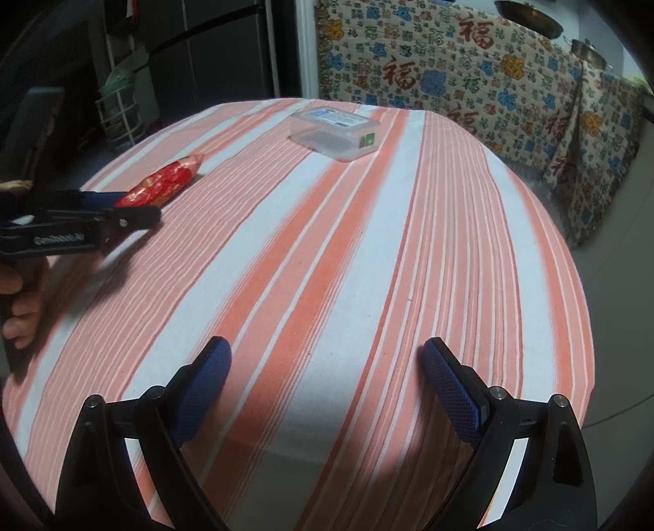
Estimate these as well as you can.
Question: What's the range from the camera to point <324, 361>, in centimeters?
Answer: Roughly 11cm

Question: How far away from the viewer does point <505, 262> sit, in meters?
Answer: Roughly 0.14m

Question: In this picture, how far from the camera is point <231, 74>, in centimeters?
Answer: Roughly 87cm

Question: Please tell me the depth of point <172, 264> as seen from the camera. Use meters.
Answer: Roughly 0.15m

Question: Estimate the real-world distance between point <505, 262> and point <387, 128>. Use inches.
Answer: Roughly 9in

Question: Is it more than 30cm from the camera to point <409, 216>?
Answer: No

